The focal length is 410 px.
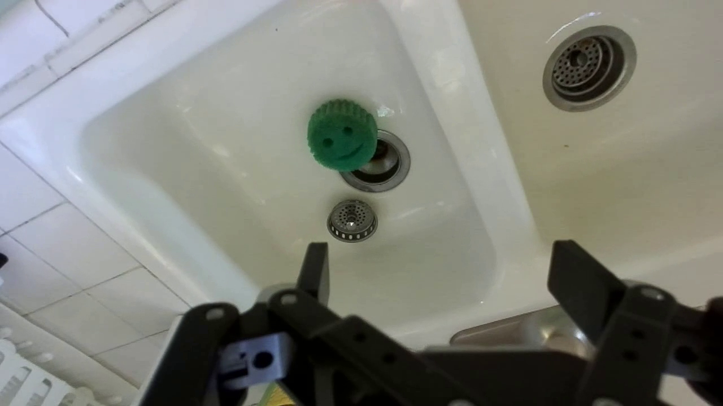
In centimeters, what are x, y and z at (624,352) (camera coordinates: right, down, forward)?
(5.4, 3.1, 8.6)

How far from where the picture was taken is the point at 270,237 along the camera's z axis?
2.261 ft

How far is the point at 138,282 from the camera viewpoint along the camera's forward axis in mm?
522

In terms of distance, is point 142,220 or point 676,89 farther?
point 676,89

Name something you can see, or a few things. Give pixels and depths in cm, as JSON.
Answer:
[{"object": "strainer", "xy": [351, 221], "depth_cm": 67.2}, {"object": "green smiling sponge", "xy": [341, 138], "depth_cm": 57.4}]

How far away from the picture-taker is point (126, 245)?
1.596ft

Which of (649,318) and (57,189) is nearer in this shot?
(649,318)

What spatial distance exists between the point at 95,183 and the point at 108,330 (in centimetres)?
26.0

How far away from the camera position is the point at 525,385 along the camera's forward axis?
0.280 ft

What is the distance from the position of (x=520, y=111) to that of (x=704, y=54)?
0.220m

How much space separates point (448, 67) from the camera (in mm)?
378

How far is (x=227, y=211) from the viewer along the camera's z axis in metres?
0.623

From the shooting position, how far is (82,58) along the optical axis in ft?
1.148

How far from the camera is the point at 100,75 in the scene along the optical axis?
0.357 meters

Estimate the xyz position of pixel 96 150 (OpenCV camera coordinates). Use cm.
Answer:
(-28.3, -5.9, 44.0)

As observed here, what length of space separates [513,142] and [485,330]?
268 mm

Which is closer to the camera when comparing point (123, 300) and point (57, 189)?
point (57, 189)

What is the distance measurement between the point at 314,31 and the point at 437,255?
356 millimetres
